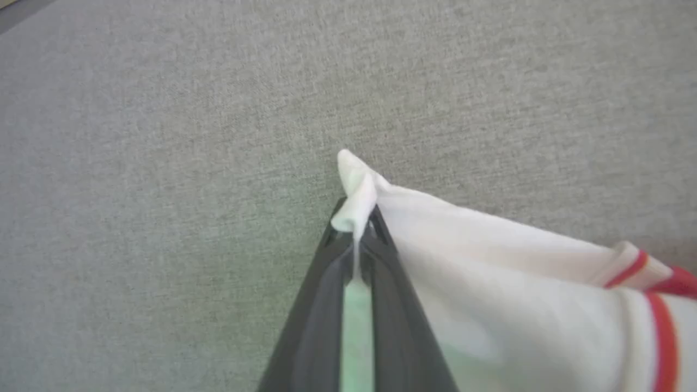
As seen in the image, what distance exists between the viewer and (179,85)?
0.135 m

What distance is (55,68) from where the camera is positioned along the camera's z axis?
158 mm

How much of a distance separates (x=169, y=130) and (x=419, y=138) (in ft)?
0.400

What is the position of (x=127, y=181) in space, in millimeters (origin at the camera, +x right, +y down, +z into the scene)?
(-116, -3, 139)

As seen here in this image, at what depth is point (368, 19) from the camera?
117mm

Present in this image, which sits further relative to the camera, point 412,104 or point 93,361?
point 93,361

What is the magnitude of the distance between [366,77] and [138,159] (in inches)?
4.87

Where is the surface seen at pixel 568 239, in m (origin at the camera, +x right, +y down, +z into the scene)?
(0.083, 0.020, 0.098)

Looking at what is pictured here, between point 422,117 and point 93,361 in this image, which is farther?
point 93,361

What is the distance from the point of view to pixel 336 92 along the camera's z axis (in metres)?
0.117

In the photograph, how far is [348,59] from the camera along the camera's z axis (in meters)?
0.117

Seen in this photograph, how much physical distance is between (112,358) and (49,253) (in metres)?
0.076

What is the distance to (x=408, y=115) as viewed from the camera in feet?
0.363

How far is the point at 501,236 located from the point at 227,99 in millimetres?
134

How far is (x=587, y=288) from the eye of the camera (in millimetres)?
100

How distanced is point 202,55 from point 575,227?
7.13 inches

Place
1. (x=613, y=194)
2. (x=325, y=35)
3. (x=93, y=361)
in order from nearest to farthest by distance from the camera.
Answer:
(x=613, y=194) → (x=325, y=35) → (x=93, y=361)

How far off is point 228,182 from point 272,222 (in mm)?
29

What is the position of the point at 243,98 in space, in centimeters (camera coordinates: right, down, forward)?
(-4.9, -4.1, 12.6)

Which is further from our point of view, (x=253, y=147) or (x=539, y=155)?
(x=253, y=147)

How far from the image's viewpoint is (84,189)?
14.7cm

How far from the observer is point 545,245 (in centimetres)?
10.0

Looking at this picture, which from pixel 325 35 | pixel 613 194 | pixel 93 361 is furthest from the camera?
pixel 93 361
